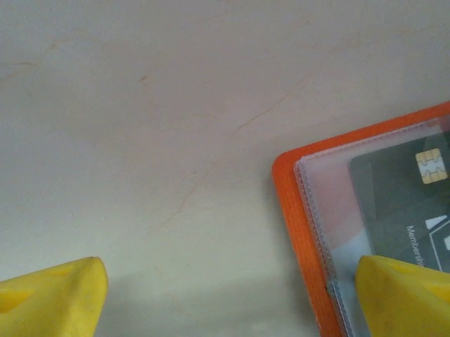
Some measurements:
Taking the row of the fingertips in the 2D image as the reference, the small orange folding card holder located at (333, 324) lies below it.
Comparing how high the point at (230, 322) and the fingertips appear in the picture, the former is lower.
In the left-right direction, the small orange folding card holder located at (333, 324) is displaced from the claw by 40 mm to the right.
